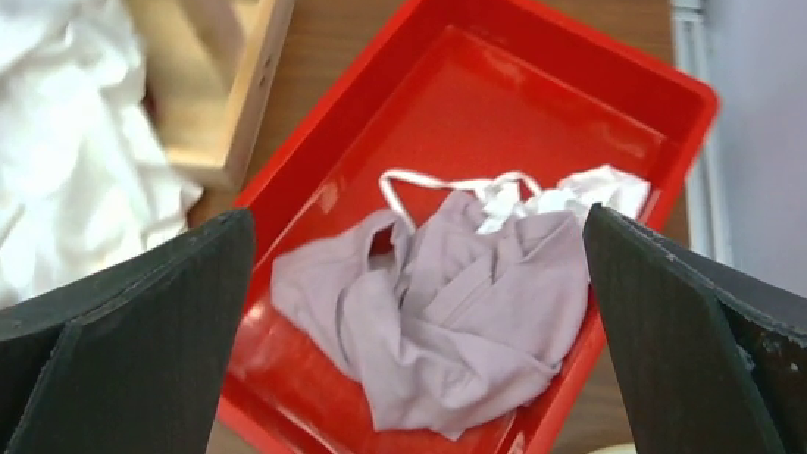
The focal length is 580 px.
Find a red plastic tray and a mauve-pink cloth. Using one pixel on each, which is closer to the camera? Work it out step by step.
Red plastic tray: pixel (478, 81), depth ≈ 59.6 cm
Mauve-pink cloth: pixel (456, 326), depth ≈ 42.1 cm
Depths: 42.1 < 59.6
Closer: mauve-pink cloth
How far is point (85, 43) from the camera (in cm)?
49.5
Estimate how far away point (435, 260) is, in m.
0.462
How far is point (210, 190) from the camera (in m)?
0.550
